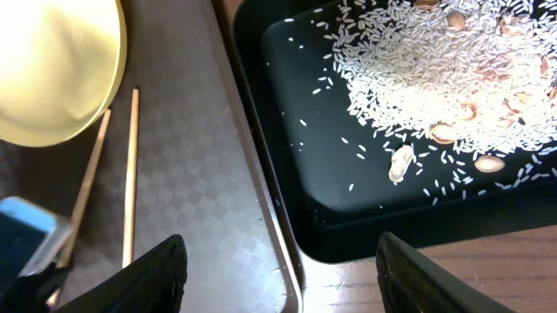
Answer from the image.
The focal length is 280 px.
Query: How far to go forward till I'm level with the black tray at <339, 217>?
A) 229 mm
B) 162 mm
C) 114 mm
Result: C
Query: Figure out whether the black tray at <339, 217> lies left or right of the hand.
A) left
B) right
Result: B
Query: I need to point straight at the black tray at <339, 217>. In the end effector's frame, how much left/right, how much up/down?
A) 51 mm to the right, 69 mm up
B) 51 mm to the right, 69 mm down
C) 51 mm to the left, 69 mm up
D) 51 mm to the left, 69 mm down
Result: B
